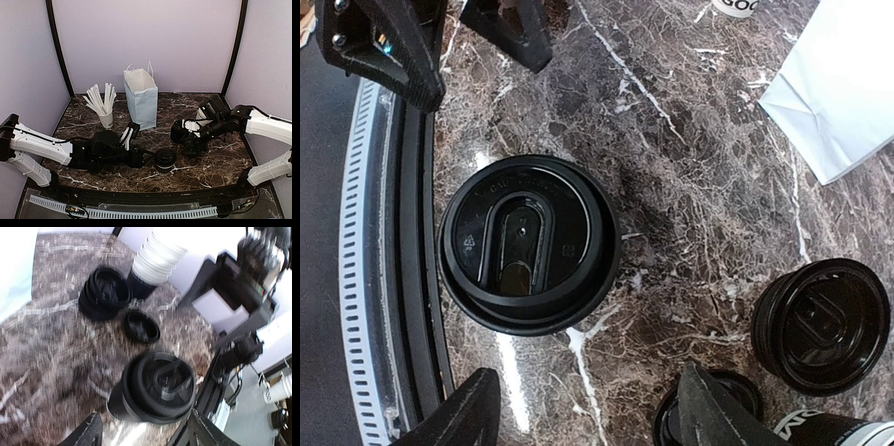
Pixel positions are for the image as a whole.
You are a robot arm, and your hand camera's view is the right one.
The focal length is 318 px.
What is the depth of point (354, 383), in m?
0.229
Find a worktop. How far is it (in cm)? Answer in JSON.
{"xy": [690, 158], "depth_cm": 27.5}
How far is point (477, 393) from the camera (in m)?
0.075
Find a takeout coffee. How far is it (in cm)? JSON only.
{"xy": [527, 241], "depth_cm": 13.6}
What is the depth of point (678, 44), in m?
0.315
